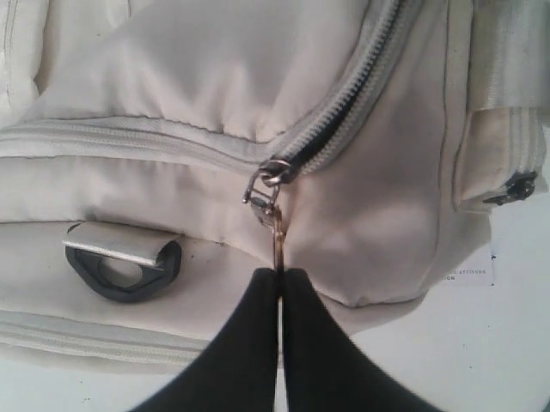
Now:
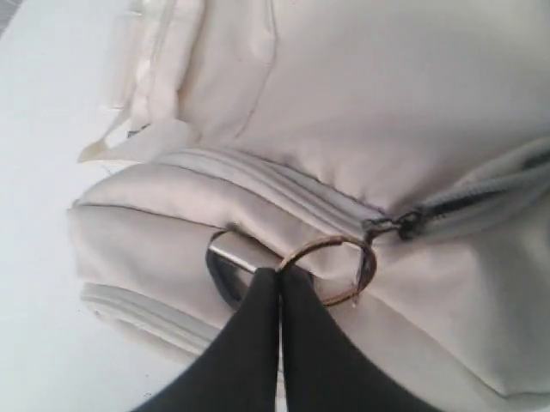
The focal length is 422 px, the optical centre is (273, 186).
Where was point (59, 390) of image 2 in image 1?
out of view
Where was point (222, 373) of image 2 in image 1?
on the gripper
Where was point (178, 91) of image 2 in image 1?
[35, 78]
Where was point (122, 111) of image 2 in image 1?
out of view
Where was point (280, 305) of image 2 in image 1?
on the gripper
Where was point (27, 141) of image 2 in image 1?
out of view
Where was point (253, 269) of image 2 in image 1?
[110, 248]
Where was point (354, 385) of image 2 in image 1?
on the gripper
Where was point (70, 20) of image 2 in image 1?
out of view
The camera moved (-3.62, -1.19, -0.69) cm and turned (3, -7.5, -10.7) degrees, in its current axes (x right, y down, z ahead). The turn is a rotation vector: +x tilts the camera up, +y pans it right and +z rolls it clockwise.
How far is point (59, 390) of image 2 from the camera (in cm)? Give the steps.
In image 1: out of view, so can't triangulate
Depth: about 44.1 cm
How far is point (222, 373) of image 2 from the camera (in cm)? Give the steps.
In image 1: it moves with the camera, so can't triangulate
Depth: about 6.9 cm
